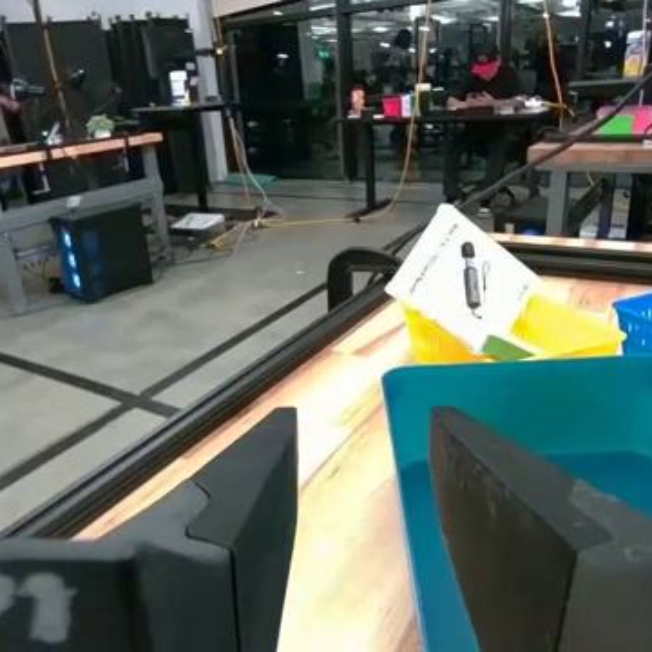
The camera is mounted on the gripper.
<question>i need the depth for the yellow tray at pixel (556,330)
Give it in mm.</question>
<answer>490 mm.</answer>
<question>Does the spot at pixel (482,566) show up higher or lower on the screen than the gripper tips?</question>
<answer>Lower.</answer>
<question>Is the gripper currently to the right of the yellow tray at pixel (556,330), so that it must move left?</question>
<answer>No.</answer>
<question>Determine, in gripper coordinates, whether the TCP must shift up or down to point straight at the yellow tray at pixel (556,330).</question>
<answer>Down.</answer>
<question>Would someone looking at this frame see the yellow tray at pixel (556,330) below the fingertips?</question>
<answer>No.</answer>
